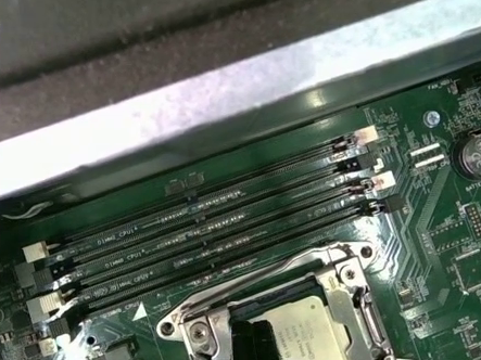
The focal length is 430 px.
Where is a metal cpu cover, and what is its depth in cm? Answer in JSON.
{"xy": [327, 322], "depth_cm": 18.2}
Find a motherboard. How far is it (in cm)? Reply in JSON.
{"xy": [390, 230], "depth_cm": 19.5}
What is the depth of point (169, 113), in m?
0.04
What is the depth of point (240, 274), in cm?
18.7
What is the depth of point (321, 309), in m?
0.18
